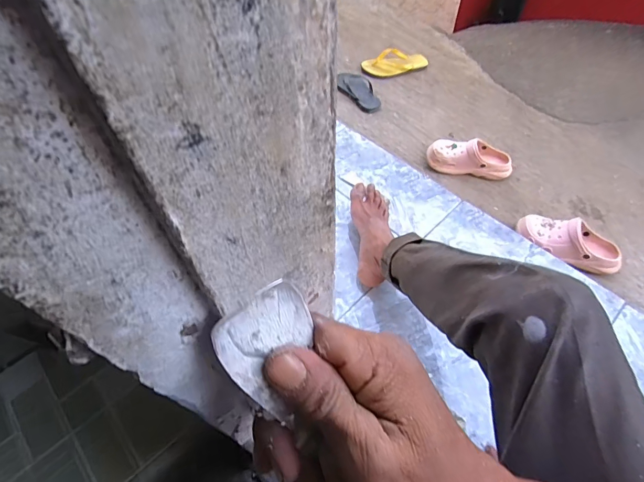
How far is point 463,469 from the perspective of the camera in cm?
18.8

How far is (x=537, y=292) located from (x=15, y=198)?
45.0cm

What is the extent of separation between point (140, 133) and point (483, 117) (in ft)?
4.548

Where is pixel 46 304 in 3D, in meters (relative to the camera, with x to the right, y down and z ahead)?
(-0.074, 0.017, 0.105)

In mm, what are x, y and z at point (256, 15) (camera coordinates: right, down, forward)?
(-15, -50, 87)

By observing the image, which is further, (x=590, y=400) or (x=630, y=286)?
(x=630, y=286)

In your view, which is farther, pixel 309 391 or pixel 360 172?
pixel 360 172

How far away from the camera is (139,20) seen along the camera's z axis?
0.072m

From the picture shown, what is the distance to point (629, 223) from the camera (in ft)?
3.489

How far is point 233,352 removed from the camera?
0.561 feet

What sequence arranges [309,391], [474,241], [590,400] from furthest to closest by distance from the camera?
1. [474,241]
2. [590,400]
3. [309,391]

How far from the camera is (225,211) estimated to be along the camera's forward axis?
0.399ft

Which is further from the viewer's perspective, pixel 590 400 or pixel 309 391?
pixel 590 400

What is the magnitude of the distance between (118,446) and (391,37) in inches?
61.65

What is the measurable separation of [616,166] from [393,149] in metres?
0.684

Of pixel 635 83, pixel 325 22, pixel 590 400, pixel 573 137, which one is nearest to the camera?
pixel 325 22

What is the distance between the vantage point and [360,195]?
0.913 metres

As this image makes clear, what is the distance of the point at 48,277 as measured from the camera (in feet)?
0.328

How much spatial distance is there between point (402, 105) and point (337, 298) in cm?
79.1

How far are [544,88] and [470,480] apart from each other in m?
1.749

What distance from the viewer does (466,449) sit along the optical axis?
0.196m

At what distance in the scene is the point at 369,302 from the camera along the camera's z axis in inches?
32.96

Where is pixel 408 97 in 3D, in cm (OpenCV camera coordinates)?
(29.4, -49.0, 133.2)
